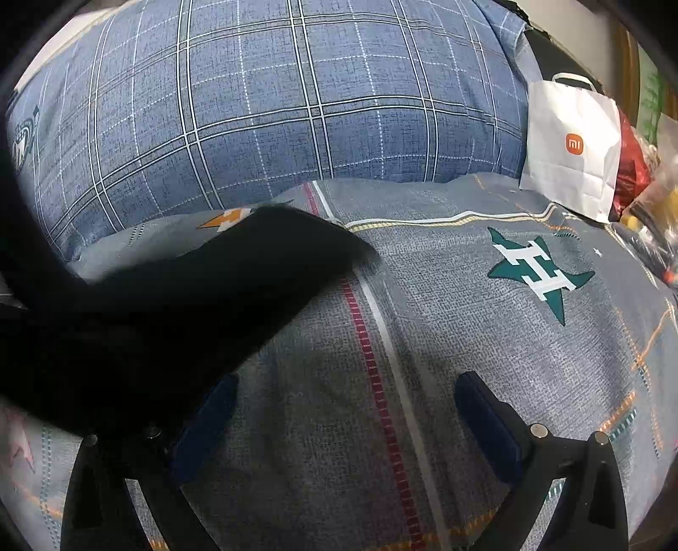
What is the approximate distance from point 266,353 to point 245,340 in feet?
0.046

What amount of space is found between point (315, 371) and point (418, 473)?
65mm

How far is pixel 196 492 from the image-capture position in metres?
0.074

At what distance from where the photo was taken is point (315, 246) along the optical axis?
6.99 inches

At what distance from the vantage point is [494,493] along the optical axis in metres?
0.073

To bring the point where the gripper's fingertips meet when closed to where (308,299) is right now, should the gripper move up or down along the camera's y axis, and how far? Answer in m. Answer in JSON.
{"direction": "up", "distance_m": 0.036}

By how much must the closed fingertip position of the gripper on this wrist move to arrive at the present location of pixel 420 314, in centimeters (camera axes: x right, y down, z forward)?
(4.2, -2.8, 0.7)

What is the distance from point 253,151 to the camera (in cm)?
27.8

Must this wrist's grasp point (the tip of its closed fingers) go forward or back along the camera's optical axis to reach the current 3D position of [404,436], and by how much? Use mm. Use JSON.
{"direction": "back", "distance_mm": 34}

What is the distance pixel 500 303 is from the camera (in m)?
0.140

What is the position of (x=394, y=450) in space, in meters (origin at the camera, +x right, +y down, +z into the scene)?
(0.022, 0.061, 0.092)

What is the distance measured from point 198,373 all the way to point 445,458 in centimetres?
12.0

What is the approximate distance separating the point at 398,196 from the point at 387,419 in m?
0.220

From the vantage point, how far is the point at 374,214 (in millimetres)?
215

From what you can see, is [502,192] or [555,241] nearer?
[555,241]

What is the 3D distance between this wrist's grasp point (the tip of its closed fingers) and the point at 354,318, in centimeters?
2.7

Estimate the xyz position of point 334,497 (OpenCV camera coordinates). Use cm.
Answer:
(-0.3, 7.6, 7.9)

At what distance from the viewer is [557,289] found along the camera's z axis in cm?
14.6

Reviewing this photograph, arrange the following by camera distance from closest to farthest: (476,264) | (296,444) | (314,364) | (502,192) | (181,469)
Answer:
(181,469)
(296,444)
(314,364)
(476,264)
(502,192)

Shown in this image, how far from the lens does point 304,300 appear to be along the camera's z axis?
0.476 feet

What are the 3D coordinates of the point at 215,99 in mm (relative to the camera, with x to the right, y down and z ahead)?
(-156, -247, 227)

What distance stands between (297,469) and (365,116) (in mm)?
363

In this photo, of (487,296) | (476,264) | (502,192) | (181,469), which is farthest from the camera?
(502,192)

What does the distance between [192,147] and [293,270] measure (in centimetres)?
24.9

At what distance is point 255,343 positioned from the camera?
126mm

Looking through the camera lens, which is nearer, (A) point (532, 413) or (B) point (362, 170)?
(A) point (532, 413)

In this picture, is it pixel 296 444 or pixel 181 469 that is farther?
pixel 296 444
